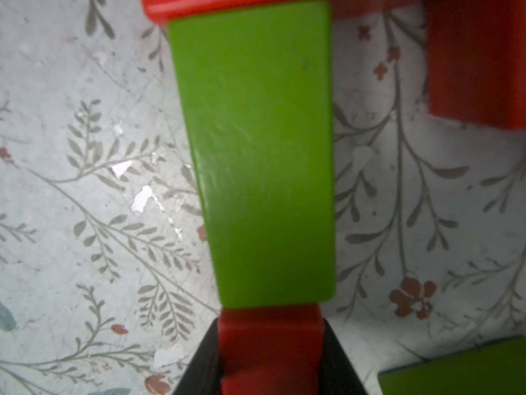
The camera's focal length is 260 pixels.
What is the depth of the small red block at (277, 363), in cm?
7.0
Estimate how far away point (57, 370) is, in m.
0.117
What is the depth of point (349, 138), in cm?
8.1
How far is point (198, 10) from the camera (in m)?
0.046
